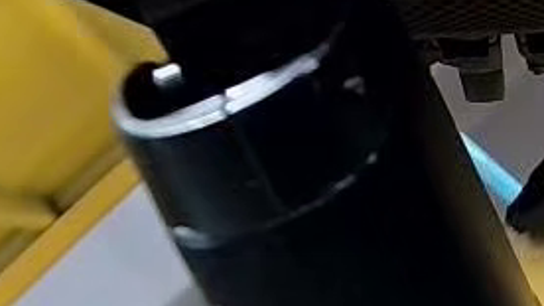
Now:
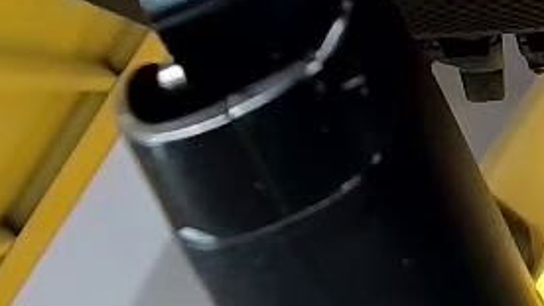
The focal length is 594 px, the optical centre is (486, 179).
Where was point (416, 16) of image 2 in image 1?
on the gripper
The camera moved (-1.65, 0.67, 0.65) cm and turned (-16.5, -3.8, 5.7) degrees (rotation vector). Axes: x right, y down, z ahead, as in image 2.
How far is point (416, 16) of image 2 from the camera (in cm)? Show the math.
Match in image 1: it moves with the camera, so can't triangulate
Depth: about 7.4 cm
